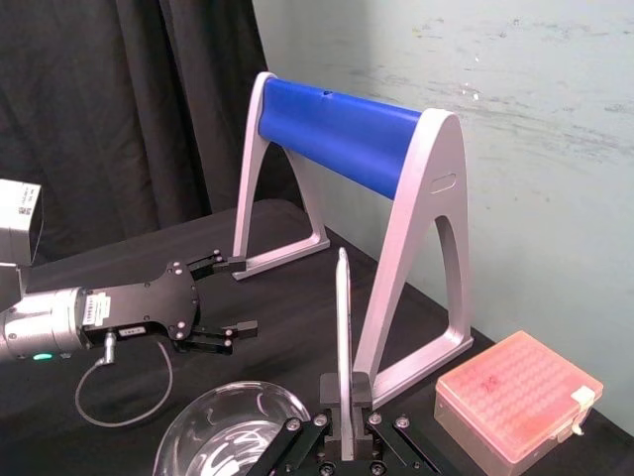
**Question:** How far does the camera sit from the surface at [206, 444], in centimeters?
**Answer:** Estimated at 26.4 cm.

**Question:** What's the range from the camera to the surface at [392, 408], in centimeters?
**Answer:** I'd estimate 38.3 cm.

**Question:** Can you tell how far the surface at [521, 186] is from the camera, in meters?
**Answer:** About 0.642 m from the camera.

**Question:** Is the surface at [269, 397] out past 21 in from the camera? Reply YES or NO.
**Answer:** NO

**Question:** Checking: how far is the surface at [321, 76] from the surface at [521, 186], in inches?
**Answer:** It comes to 24.5 in.

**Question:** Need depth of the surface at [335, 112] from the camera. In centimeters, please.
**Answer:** Somewhere near 35.9 cm.

